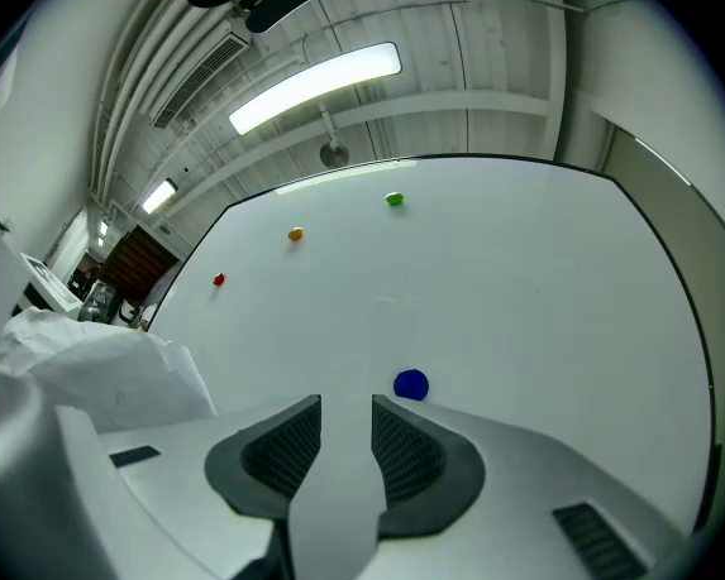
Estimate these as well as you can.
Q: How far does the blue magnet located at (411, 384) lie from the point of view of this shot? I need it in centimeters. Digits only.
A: 14.8
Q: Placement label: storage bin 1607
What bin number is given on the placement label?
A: The placement label gives bin number 1607.
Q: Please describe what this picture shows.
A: The picture shows an open two-jaw gripper in front of a glossy white board bearing small red, orange and green objects and a round blue one, beneath a white ceiling with exposed beams and pipes.
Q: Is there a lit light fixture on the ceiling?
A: Yes, a lit light fixture is visible on the ceiling.
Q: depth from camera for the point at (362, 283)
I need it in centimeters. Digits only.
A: 23.0
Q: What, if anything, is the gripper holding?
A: The gripper is not holding anything, as its jaws are open and empty.
